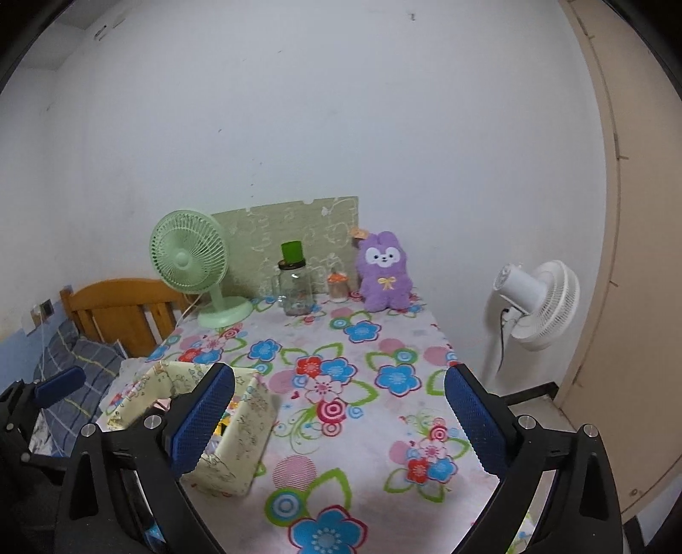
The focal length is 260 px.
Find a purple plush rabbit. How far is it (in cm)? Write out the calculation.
Position in the image: (382, 260)
Opposite edges: (359, 274), (406, 268)
Apparent size = sqrt((406 - 359)^2 + (274 - 268)^2) = 47 px
True size ≈ 12.2 cm
Distance = focal length * true size / apparent size = 260 * 12.2 / 47 = 67.5 cm
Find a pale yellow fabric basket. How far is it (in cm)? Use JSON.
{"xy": [228, 470], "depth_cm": 21.0}
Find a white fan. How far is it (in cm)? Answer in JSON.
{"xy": [543, 298], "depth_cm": 58.3}
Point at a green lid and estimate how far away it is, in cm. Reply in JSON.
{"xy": [292, 251], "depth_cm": 62.5}
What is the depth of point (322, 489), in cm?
25.1
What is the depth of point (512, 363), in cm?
93.4
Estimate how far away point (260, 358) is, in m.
0.515
